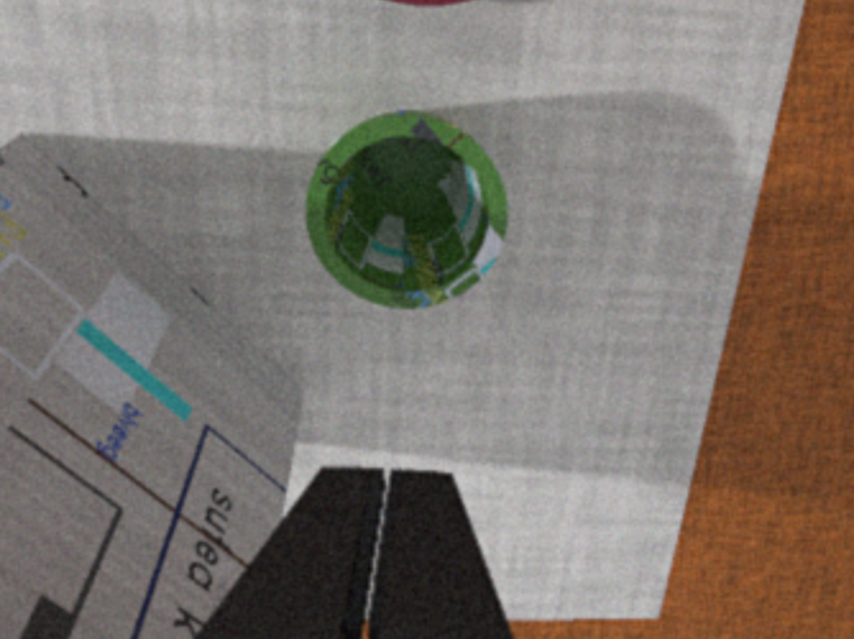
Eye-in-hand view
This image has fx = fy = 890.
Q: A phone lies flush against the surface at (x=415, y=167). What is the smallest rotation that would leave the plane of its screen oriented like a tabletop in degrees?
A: 0°
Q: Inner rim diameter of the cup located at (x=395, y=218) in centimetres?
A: 3.9cm
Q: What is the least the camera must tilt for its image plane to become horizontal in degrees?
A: 26°
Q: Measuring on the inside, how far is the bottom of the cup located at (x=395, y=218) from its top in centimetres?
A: 3.5cm
